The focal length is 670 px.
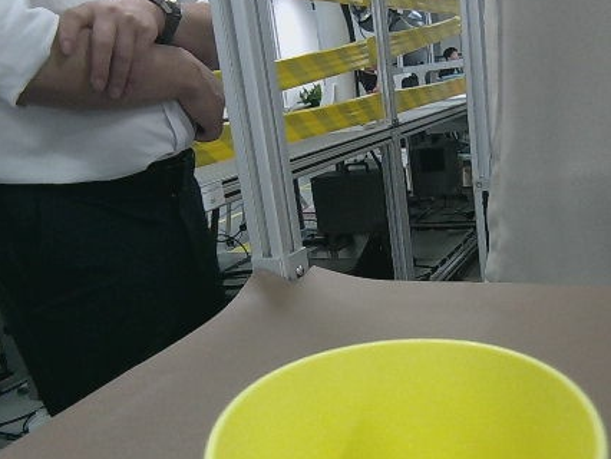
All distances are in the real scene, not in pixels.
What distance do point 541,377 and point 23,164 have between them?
84.8cm

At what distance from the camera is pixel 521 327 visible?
17.99 inches

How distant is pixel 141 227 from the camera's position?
36.63 inches

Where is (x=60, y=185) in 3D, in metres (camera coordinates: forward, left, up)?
(0.891, 0.314, 0.056)

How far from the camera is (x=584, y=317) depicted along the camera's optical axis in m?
0.453

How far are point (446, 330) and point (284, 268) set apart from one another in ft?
0.757

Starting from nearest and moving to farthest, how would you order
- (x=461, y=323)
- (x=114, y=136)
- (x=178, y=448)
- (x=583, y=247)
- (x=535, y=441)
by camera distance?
(x=535, y=441)
(x=178, y=448)
(x=461, y=323)
(x=583, y=247)
(x=114, y=136)

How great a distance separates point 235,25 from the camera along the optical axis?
25.08 inches

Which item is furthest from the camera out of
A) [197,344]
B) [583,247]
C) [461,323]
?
[583,247]

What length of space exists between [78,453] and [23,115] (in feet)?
1.906

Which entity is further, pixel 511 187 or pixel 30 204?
pixel 30 204

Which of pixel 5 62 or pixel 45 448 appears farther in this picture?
pixel 5 62

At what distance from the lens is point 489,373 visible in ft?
0.482

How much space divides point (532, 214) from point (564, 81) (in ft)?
0.415

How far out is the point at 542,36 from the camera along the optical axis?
1.855 feet

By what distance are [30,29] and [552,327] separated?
2.201ft

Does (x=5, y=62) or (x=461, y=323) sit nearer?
(x=461, y=323)

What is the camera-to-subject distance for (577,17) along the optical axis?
546 mm

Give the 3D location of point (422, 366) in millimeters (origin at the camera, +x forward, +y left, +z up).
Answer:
(154, -27, -32)

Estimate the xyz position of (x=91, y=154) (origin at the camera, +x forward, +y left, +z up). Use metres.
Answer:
(0.881, 0.273, 0.096)

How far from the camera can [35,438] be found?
1.407ft

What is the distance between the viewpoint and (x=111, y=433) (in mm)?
416

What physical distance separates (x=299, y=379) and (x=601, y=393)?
0.873 feet
